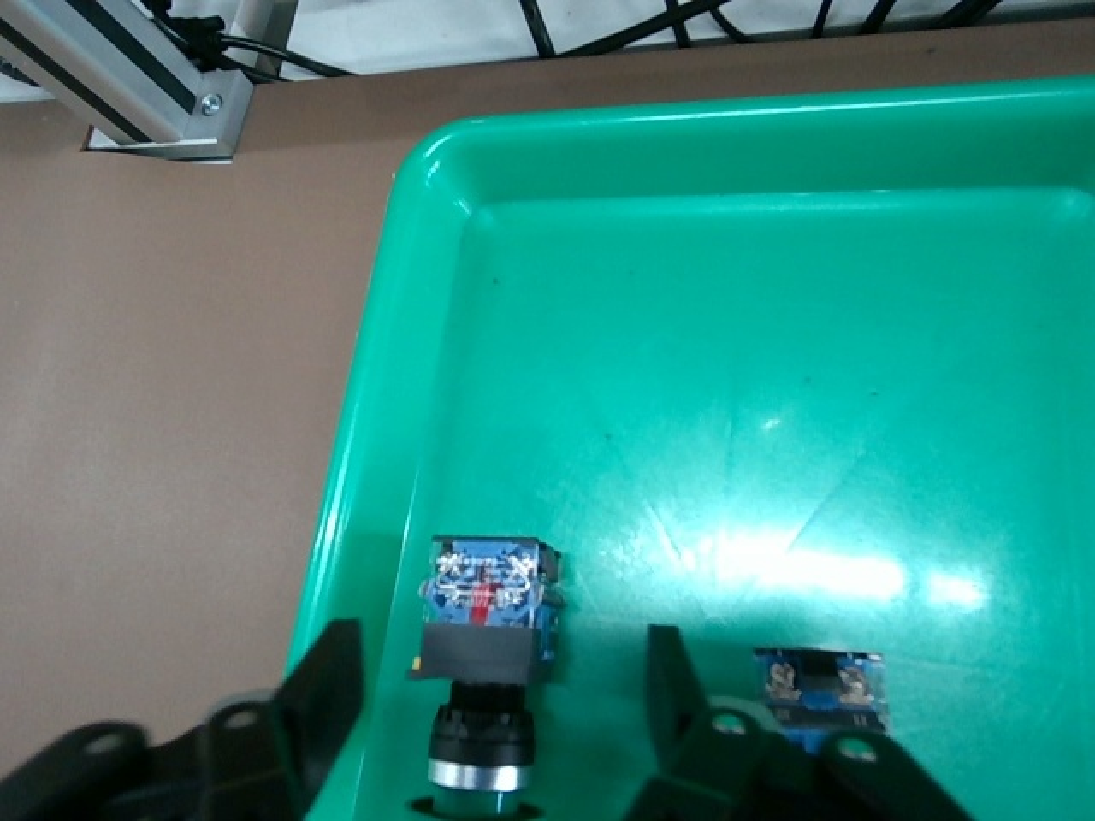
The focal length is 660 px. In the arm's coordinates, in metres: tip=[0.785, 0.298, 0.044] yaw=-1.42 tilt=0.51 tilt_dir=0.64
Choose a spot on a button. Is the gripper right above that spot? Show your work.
Button: at (490, 608)
Spot straight below the gripper: (525, 653)
Gap right in the picture ≈ -0.010 m
Gap up in the picture ≈ 0.012 m
Picture right, in the arm's axes = (cos(yaw), sin(yaw)) = (cos(-1.42), sin(-1.42)) = (0.150, -0.989)
Picture up, in the arm's axes = (-sin(yaw), cos(yaw)) = (0.989, 0.150)
Move = gap right * picture right + gap up * picture up = -0.010 * (0.150, -0.989) + 0.012 * (0.989, 0.150) = (0.010, 0.012) m
Target = tip + move = (0.785, 0.298) + (0.010, 0.012) = (0.795, 0.310) m
Distance to move = sqrt(0.010^2 + 0.012^2) = 0.016 m
Lined up (within 0.02 m)? 0.016 < 0.02, so yes
